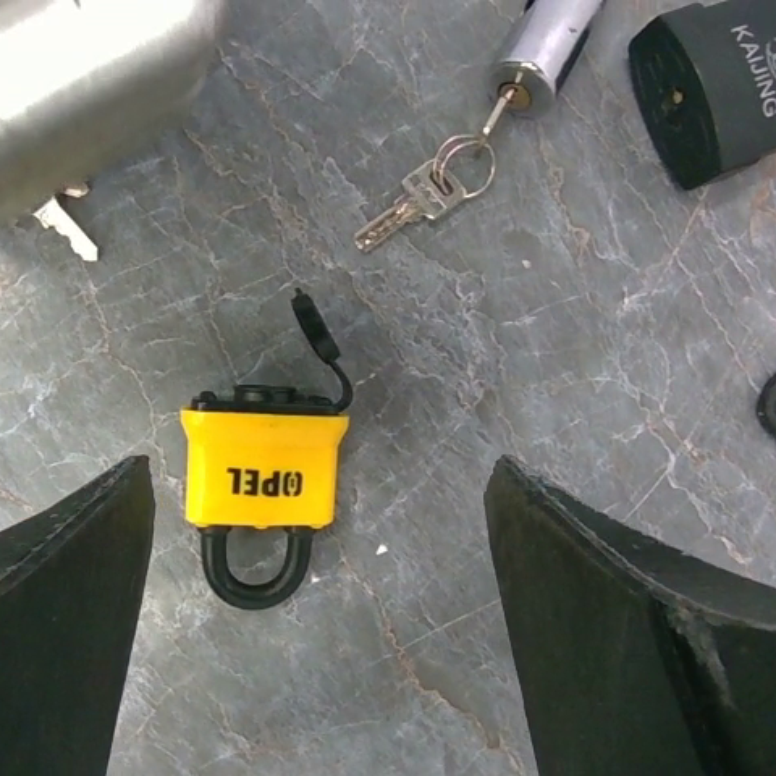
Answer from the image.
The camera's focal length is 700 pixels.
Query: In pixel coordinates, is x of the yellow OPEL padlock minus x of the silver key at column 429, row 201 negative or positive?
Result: Negative.
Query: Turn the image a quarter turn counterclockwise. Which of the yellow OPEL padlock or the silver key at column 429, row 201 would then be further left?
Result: The silver key.
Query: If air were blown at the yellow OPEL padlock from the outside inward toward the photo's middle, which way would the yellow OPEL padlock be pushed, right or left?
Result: Right.
